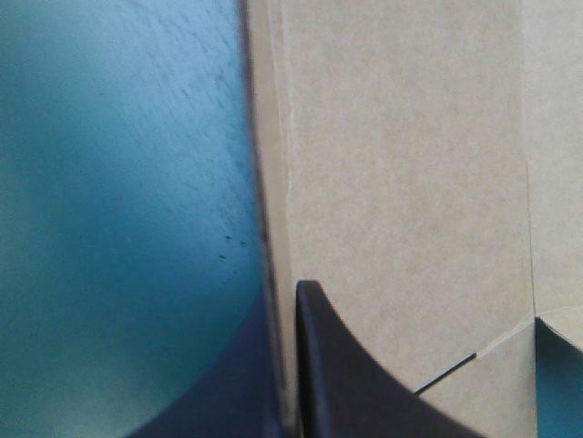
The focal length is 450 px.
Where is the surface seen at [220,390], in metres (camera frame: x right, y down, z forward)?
(-0.010, 0.030, 0.071)

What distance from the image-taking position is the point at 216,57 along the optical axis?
13.07 inches

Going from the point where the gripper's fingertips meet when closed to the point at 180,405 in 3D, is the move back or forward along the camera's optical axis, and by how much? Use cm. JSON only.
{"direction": "back", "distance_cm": 5.3}

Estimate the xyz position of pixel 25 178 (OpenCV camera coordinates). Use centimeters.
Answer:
(-17.7, -1.2, 30.6)

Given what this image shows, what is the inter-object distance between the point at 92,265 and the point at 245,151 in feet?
0.42

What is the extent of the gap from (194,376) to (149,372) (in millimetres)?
29

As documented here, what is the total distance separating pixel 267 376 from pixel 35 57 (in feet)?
1.07

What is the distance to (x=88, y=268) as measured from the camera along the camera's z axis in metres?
0.30

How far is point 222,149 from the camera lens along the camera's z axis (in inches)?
12.66

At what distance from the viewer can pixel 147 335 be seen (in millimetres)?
297

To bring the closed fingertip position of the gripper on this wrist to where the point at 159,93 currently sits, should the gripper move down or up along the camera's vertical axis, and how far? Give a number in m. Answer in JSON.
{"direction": "up", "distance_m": 0.106}

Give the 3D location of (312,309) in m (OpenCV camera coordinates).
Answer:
(0.005, 0.025, 0.098)

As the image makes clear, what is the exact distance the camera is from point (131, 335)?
297 millimetres

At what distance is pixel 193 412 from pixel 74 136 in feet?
0.96

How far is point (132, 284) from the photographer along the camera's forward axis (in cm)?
30.2

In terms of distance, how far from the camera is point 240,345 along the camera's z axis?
85 millimetres

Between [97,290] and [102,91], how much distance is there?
13.8 centimetres

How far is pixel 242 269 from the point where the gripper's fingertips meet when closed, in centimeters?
19.4

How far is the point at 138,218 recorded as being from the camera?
1.014 ft

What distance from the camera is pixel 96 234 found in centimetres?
30.5

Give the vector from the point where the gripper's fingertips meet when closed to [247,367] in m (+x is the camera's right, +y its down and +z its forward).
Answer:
(-0.009, -0.002, -0.042)
